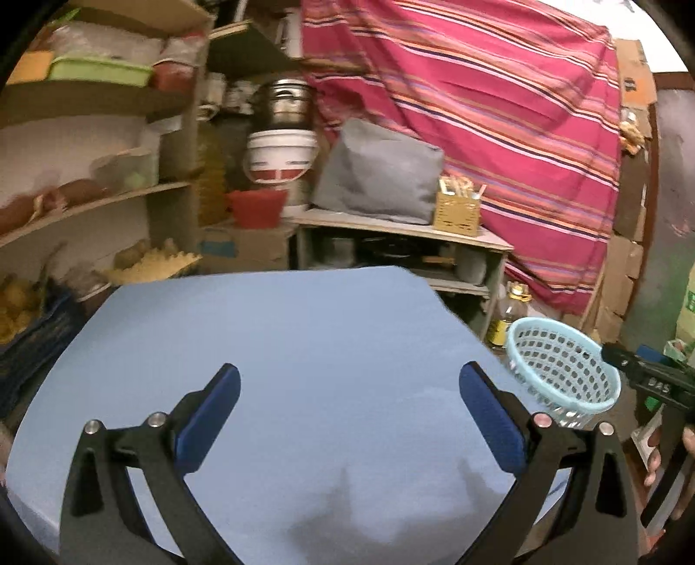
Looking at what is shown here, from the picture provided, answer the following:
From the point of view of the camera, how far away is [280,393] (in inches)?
11.27

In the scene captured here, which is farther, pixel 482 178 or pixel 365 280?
pixel 482 178

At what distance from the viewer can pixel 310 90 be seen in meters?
0.891

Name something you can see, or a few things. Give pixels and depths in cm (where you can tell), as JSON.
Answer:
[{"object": "pale-blue mesh basket", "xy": [560, 374]}, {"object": "bare light-blue table", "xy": [282, 348], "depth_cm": 36.2}]

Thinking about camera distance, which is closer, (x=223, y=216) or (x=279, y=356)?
(x=279, y=356)

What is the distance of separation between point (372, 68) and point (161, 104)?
2.973 ft

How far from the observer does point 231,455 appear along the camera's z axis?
0.658 feet

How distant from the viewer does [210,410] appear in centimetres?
7.8

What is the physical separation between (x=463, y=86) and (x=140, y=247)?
1.497m

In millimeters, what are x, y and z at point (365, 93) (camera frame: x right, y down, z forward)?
(81, -868, 979)

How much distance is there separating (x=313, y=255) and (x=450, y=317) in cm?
68.1

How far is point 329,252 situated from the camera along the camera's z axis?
3.361 feet

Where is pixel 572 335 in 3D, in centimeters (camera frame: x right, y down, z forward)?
(45.8, 10.1, 39.6)

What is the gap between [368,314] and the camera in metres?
0.464

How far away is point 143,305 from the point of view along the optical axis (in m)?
0.420

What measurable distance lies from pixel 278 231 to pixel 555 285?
1.464 metres

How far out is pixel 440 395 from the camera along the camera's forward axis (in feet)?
0.961

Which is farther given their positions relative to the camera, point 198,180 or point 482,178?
point 482,178
